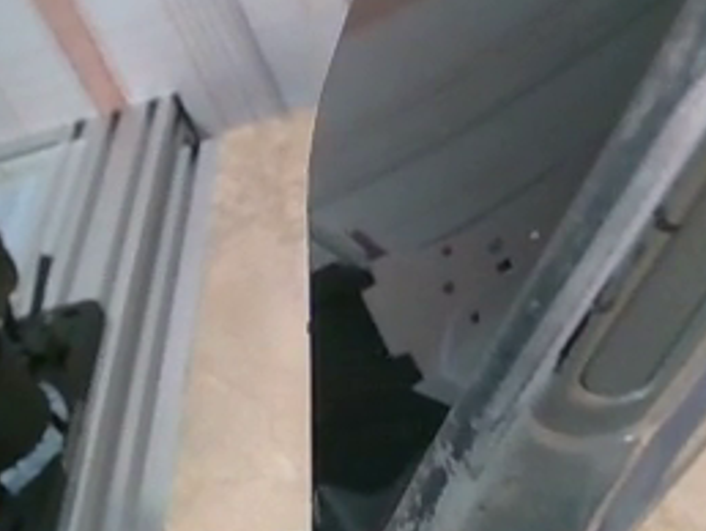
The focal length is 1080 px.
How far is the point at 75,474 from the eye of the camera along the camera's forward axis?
1.762 feet

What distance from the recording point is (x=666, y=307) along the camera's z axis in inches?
2.14

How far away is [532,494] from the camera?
0.06 m

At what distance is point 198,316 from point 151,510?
0.410 ft

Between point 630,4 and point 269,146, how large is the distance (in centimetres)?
62.3

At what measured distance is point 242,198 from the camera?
0.67 meters

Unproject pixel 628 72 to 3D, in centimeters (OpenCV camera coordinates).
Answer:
(2.1, -1.5, 8.2)

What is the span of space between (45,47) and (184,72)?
0.10m

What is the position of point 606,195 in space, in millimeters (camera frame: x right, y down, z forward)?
(13, -3, 53)

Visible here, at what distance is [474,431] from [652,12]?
3.7cm

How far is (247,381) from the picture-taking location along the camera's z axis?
0.54m

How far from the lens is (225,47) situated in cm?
76.6

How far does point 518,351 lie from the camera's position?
2.32 inches

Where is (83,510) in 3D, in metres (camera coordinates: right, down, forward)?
(-0.127, 0.116, 0.518)

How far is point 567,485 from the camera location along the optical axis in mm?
63

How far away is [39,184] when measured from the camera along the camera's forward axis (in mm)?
754

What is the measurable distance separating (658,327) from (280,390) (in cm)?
48.4
